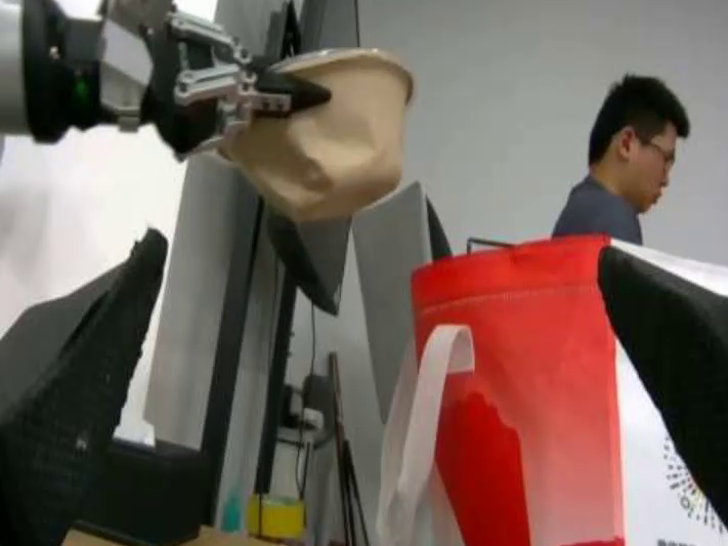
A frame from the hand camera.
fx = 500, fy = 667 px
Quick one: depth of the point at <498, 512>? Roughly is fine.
Estimated at 0.32 m.
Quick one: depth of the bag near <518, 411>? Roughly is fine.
Estimated at 0.32 m.
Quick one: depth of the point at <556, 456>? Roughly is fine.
Estimated at 0.30 m.
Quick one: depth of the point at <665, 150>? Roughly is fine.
Estimated at 1.20 m.
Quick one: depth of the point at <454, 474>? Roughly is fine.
Estimated at 0.35 m.
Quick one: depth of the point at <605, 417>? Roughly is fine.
Estimated at 0.29 m.
